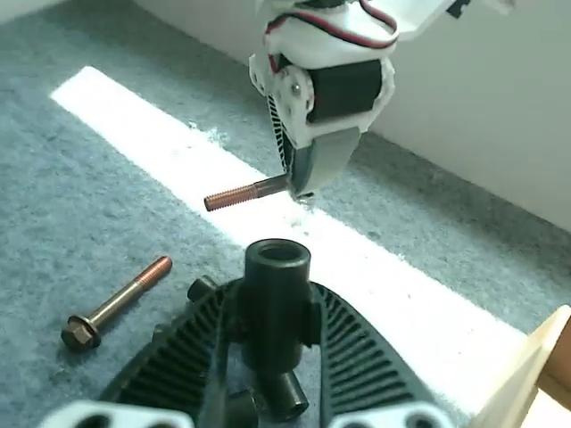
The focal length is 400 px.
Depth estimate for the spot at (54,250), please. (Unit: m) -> 0.249 meters.
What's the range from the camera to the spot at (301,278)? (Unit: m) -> 0.114 meters.
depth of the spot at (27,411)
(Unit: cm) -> 18.0 centimeters.
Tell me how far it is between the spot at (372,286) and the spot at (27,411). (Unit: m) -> 0.211 meters.
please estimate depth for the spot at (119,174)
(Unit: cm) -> 31.7 centimeters.
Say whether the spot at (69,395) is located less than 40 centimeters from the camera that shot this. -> Yes.
